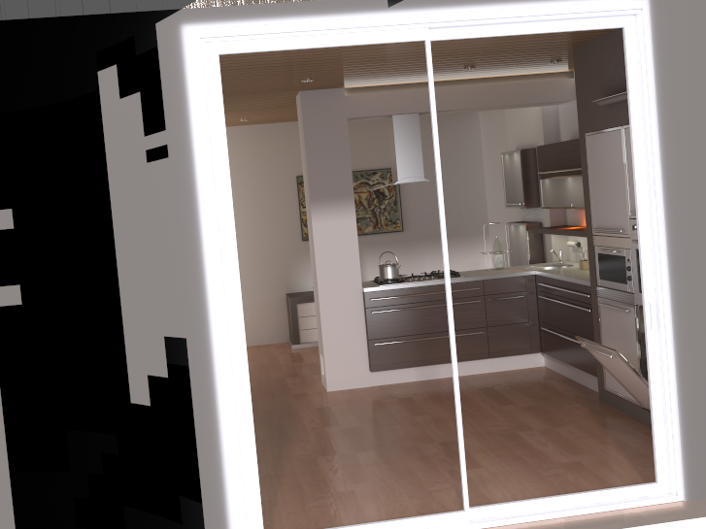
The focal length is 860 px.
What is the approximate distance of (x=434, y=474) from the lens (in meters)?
5.33

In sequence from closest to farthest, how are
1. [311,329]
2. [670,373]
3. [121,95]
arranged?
[121,95], [670,373], [311,329]

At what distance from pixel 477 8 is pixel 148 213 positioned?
6.25 ft

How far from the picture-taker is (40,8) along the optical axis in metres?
3.93

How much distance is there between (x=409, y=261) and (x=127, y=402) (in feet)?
22.9

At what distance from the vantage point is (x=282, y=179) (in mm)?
10521

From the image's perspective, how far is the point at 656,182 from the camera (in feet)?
14.7

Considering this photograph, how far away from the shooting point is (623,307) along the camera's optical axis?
618 centimetres

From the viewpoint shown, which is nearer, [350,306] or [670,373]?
[670,373]

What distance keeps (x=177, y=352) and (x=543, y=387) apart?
4.02 meters

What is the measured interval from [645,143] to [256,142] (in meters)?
6.59

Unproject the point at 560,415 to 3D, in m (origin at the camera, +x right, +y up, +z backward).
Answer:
(1.52, -1.10, -6.39)

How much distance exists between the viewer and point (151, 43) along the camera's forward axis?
4.02 m

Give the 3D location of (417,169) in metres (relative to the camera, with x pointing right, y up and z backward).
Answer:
(0.58, 0.87, -7.85)

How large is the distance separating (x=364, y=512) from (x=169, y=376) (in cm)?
142

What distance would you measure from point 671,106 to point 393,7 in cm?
152

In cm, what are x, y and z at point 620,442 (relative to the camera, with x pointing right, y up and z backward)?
(172, -115, -567)

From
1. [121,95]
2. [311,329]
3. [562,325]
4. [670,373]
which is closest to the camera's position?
[121,95]

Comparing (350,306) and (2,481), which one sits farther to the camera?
(350,306)

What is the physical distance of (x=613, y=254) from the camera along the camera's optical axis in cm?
624

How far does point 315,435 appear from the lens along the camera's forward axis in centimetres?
641

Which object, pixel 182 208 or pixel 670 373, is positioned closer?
pixel 182 208

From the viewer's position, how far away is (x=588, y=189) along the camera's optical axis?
651cm
